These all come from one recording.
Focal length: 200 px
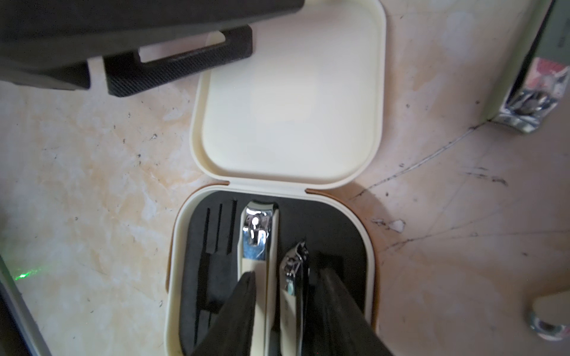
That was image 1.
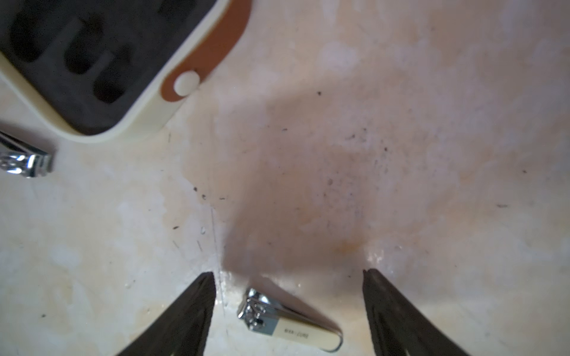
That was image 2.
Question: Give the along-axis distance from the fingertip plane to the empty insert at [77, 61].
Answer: 3.3 cm

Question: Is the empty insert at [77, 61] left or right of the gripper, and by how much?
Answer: left 8.9 cm

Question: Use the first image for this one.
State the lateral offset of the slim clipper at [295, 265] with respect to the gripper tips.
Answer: right 0.5 cm

